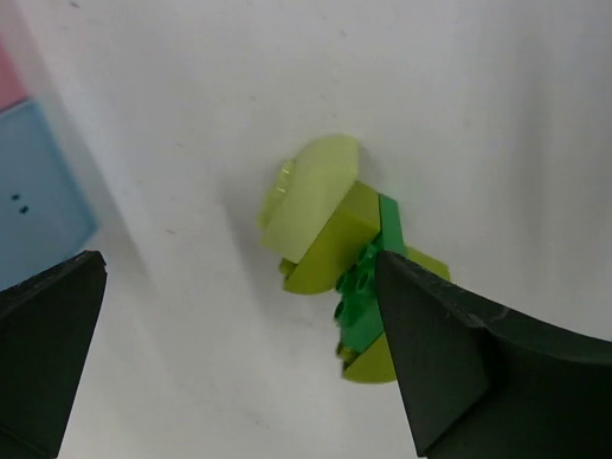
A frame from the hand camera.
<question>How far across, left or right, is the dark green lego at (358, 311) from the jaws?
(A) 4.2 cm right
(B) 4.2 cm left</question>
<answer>(A) 4.2 cm right</answer>
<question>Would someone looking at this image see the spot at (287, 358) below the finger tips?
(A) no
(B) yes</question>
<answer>(B) yes</answer>
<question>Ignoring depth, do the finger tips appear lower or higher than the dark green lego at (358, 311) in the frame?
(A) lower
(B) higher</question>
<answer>(B) higher</answer>
